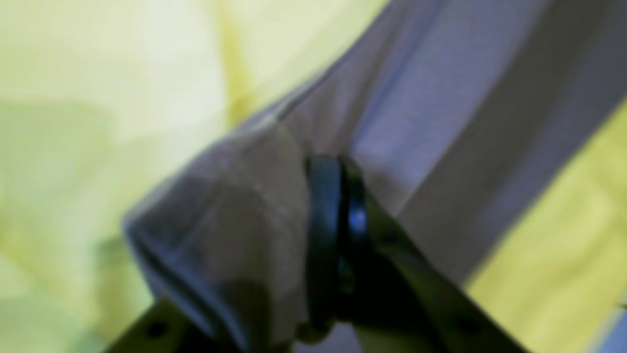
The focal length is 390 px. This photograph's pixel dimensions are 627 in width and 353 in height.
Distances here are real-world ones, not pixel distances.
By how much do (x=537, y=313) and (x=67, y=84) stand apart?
10.78 inches

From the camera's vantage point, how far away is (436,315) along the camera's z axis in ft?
0.226

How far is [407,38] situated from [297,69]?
0.054m

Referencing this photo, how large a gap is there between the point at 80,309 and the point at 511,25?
0.246 metres

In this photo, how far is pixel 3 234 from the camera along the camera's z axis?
15.6cm

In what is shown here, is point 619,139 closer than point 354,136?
No

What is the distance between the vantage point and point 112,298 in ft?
0.548

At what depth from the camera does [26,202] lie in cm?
15.9

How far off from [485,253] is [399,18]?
0.424ft

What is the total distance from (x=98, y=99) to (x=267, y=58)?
76 mm

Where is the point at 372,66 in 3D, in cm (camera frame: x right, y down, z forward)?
(2.7, -5.0, 18.7)

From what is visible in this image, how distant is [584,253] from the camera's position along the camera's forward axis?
9.57 inches

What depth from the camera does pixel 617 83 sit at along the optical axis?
23.8cm

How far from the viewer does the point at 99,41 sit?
170mm

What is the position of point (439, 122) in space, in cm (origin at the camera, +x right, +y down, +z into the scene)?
(6.1, -2.6, 19.4)

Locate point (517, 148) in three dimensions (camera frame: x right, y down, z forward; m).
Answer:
(0.108, -0.014, 0.212)

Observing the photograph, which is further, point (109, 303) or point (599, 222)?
point (599, 222)

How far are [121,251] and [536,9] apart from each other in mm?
239

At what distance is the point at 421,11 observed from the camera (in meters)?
0.196

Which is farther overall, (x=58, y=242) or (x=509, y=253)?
(x=509, y=253)

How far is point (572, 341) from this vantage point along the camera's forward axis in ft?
0.780
